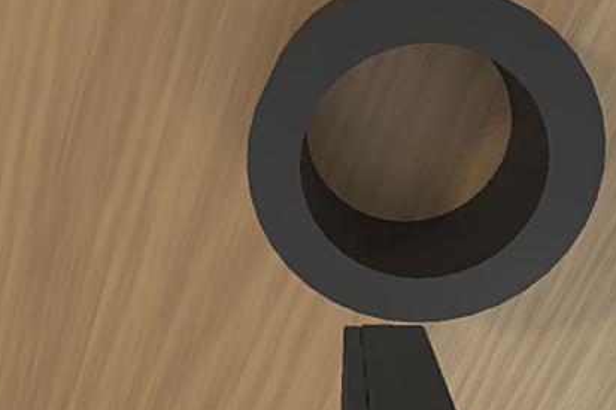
pointing line of jaws within 0.038 m of the roll of tape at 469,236
Answer yes or no.
no

How big is the sideways gap from the hand to the point at 42,17, and which way, in m?
left by 0.081 m

Tell me whether the jaws would still fall short of the roll of tape once pushed 0.23 m along their axis. Answer yes or no.
no

Up or down relative to the camera picture to get the arm pointing at the point at 42,17?
up

Does the end effector have to travel left to line up with the point at 33,297? Answer yes or no.
yes

